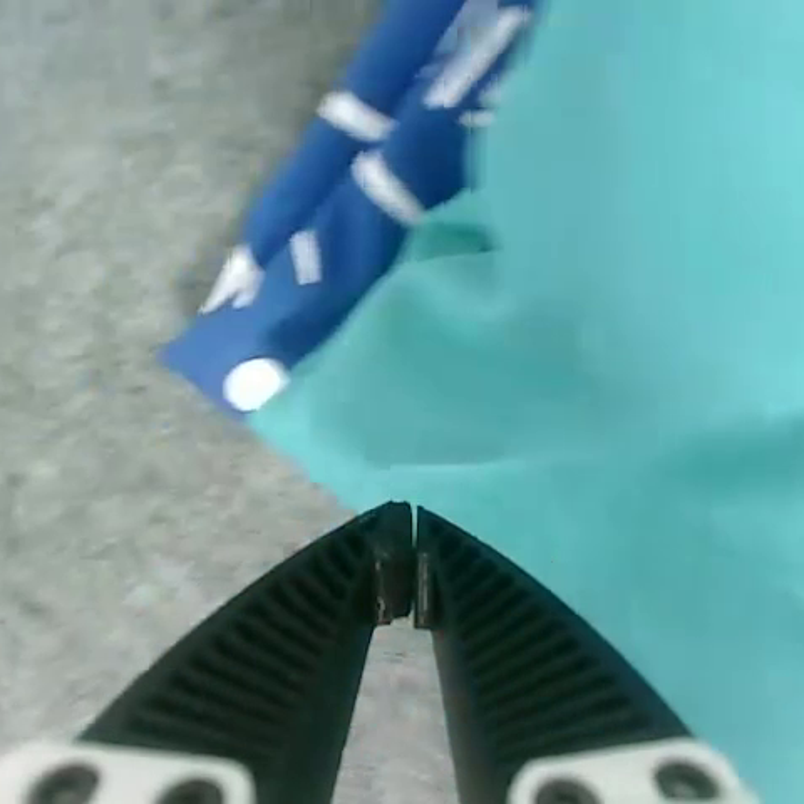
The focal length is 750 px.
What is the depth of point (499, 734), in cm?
8.5
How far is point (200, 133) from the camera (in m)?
0.149
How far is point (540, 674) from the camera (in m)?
0.093
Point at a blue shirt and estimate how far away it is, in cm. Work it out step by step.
Pixel: (394, 149)
Edges: (297, 149), (413, 225)
Size in pixels = sqrt((413 - 297)**2 + (225 - 149)**2) = 139 px
True size ~ 2.6 cm
Distance = focal length * true size / size in pixels = 750 * 2.6 / 139 = 14.0 cm
